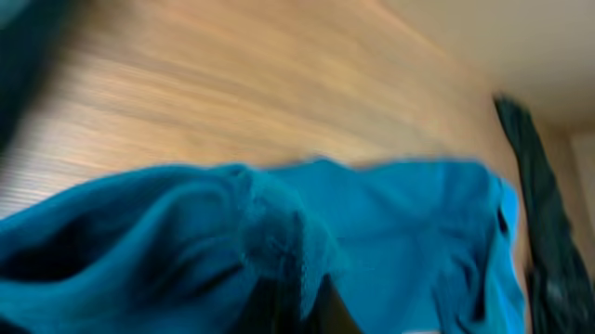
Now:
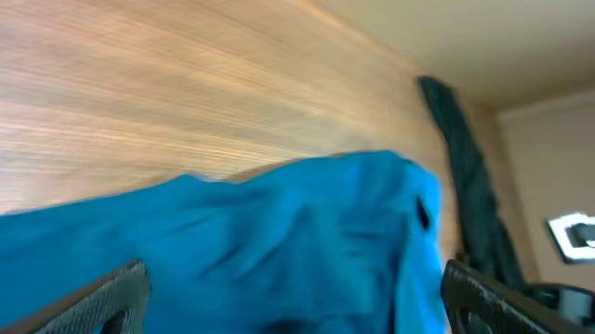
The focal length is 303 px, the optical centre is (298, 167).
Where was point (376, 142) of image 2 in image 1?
[455, 152]
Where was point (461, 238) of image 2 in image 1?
[531, 256]
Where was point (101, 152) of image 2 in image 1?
[255, 133]
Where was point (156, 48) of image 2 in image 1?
[291, 53]
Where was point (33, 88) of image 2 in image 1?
[214, 78]
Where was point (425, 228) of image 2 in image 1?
[503, 234]
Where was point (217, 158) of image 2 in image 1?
[333, 148]
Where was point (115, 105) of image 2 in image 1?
[264, 96]
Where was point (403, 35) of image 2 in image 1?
[484, 55]
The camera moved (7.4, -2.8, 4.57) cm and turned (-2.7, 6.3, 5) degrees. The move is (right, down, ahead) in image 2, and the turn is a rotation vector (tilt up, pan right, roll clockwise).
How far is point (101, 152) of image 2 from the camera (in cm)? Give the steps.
Match in image 1: (255, 133)
Lens distortion: small
Without the rotation = (255, 133) rotated by (2.7, -6.3, -5) degrees = (216, 123)
Disparity in x = 216 - 101 = 115 px
Pixels from centre = 216 - 298 = -82 px
Depth = (focal length * move right - pixels from centre * move ahead) / disparity = (303 * 7.4 - (-82) * 4.57) / 115 = (2242.2 - (-374.74)) / 115 = 2616.94 / 115 = 22.8 cm
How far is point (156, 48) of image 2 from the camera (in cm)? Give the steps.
Match in image 1: (291, 53)
Lens distortion: small
Without the rotation = (291, 53) rotated by (2.7, -6.3, -5) degrees = (246, 38)
Disparity in x = 246 - 156 = 90 px
Pixels from centre = 246 - 298 = -52 px
Depth = (focal length * move right - pixels from centre * move ahead) / disparity = (303 * 7.4 - (-52) * 4.57) / 90 = (2242.2 - (-237.64)) / 90 = 2479.84 / 90 = 27.6 cm
